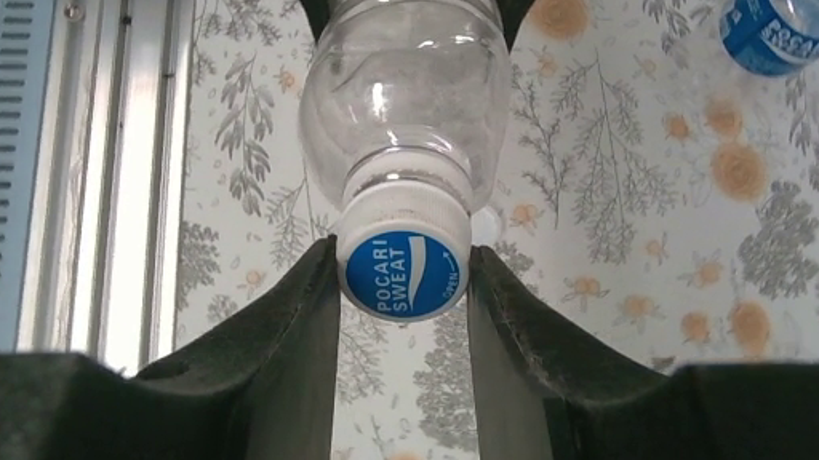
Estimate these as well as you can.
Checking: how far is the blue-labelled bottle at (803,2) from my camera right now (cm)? Around 33.3 cm
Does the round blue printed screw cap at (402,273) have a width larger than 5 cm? No
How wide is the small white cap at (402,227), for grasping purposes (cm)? Around 3.0 cm
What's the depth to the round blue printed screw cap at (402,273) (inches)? Around 5.4 in
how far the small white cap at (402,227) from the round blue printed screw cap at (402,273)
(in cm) Around 1.1 cm
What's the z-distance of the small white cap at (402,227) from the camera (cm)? Around 13.5 cm
